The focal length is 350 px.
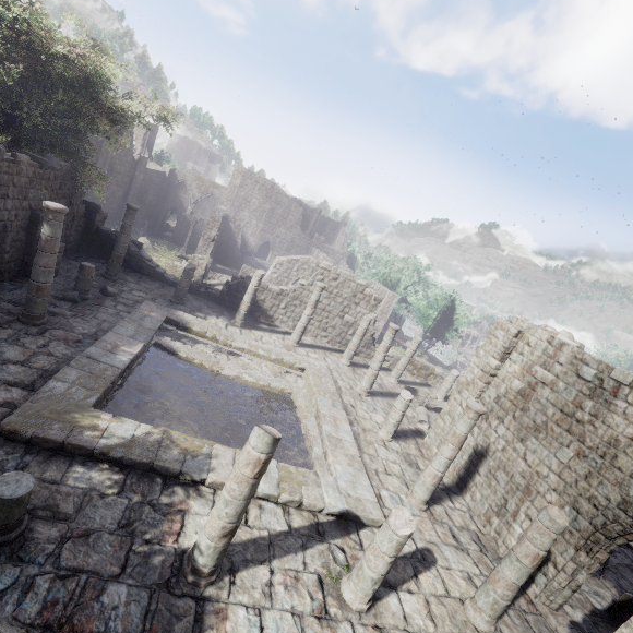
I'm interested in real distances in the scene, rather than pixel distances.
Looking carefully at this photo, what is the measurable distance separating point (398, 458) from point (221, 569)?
8.90 m

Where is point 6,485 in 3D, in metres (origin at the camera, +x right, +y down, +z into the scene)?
(-5.04, 2.73, 5.57)

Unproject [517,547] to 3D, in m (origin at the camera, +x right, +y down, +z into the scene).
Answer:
(4.60, 5.28, 8.11)

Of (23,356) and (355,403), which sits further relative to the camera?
(355,403)

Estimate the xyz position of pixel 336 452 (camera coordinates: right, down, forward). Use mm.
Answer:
(664, 4570, 11799)

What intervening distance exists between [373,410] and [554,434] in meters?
7.47

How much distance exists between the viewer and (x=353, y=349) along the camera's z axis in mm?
21071

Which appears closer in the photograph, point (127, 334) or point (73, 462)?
point (73, 462)

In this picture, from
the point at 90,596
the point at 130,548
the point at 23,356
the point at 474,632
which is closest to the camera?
the point at 90,596

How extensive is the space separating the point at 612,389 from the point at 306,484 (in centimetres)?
931

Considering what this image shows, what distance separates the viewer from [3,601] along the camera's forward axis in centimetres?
500

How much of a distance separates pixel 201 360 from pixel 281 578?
9289mm

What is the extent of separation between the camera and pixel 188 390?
12234 mm

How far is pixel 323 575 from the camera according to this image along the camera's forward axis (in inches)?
305

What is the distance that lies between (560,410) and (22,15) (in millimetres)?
21037

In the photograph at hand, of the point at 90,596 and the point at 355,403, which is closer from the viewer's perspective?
the point at 90,596

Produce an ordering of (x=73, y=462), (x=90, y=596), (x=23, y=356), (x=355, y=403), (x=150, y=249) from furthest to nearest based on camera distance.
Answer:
(x=150, y=249)
(x=355, y=403)
(x=23, y=356)
(x=73, y=462)
(x=90, y=596)

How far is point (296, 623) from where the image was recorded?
6.57m

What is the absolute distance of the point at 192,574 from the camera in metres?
6.31

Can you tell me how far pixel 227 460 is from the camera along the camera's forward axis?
9110 mm

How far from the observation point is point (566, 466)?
10.7m

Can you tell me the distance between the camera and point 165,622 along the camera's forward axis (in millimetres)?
5623

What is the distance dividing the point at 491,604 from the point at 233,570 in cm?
607
